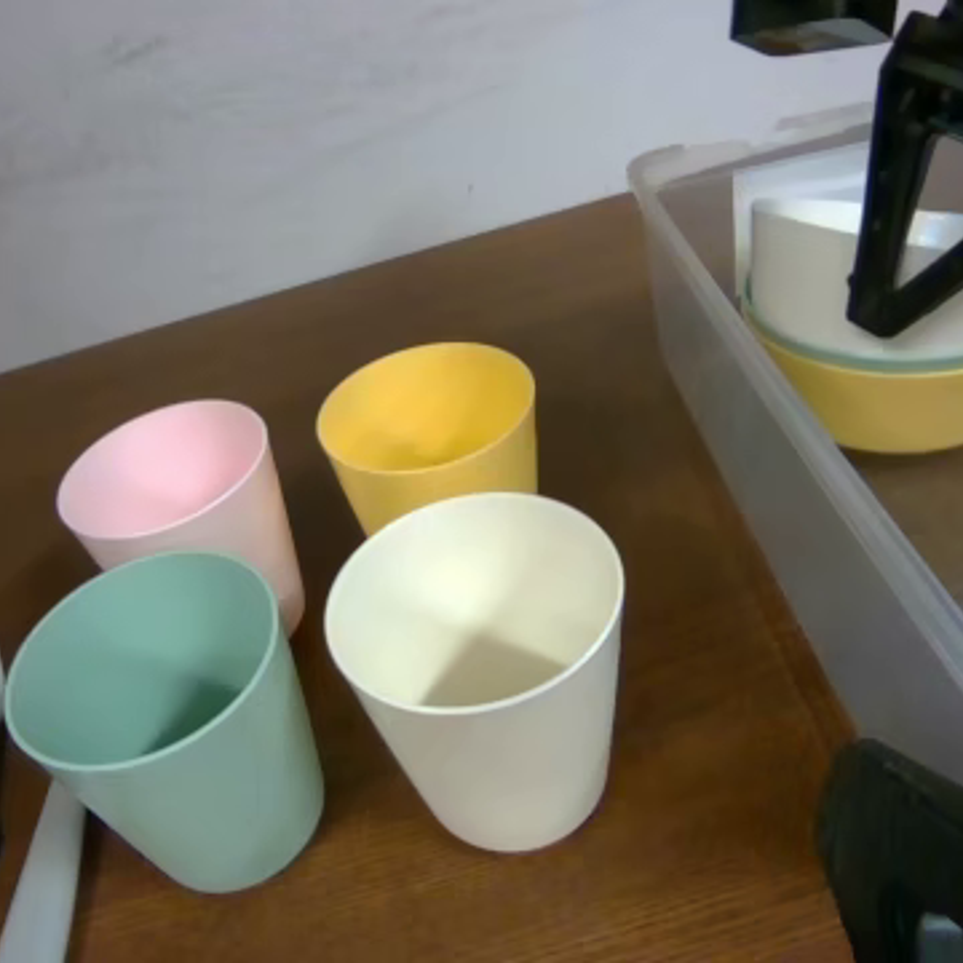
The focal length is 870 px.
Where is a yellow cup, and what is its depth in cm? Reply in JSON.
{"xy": [426, 418], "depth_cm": 33.6}
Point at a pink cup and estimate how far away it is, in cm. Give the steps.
Location: (172, 485)
Endpoints: (82, 455), (287, 525)
Apparent span = √((287 - 82)² + (525 - 455)²) = 217 px
Physical span ≈ 8.0 cm
Distance = focal length · physical span / apparent span = 870 · 8.0 / 217 = 32.1 cm
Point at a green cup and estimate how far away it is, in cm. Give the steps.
Location: (159, 718)
Endpoints: (69, 598), (317, 822)
Apparent span = √((317 - 69)² + (822 - 598)²) = 334 px
Physical span ≈ 10.1 cm
Distance = focal length · physical span / apparent span = 870 · 10.1 / 334 = 26.3 cm
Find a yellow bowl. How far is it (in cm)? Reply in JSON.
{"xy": [897, 413], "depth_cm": 32.4}
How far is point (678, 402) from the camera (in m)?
0.411
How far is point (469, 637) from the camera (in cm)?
27.4
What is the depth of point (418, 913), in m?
0.247
